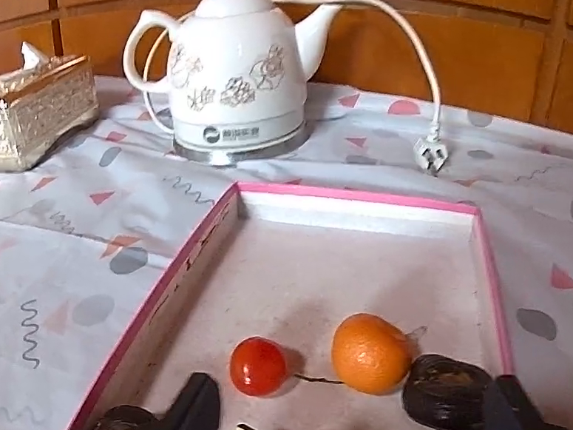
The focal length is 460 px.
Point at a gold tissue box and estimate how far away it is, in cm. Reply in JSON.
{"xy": [30, 112], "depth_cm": 41.4}
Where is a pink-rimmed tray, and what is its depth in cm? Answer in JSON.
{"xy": [483, 262], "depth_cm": 27.5}
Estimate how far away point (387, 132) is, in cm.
50.9
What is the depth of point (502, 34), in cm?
47.0
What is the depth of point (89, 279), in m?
0.285
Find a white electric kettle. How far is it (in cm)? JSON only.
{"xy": [237, 75], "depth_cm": 38.9}
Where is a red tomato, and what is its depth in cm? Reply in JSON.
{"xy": [257, 367], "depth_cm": 20.6}
